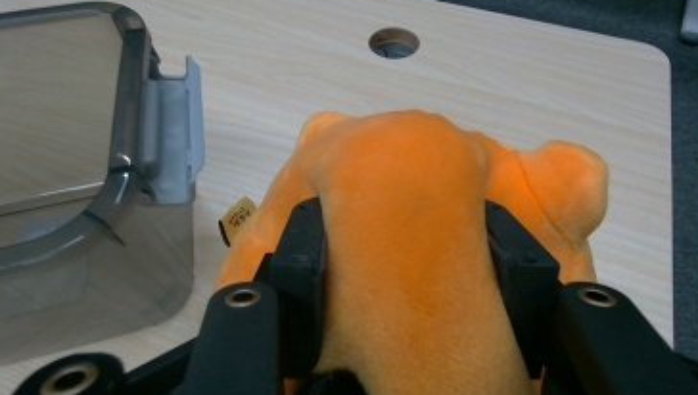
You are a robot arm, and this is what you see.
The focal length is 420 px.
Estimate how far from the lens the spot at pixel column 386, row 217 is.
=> 0.084 meters.
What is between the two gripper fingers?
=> An orange plush toy
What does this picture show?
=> A black two-fingered gripper is holding an orange plush toy over a light wood-grain table, with a clear grey-rimmed container to the left.
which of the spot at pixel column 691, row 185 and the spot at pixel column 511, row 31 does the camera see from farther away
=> The more distant is the spot at pixel column 691, row 185.
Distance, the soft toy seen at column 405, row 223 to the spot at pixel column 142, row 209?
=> About 0.151 meters, straight-line.
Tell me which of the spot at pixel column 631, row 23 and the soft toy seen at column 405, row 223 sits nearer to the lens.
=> The soft toy seen at column 405, row 223 is closest.
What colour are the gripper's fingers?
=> Black
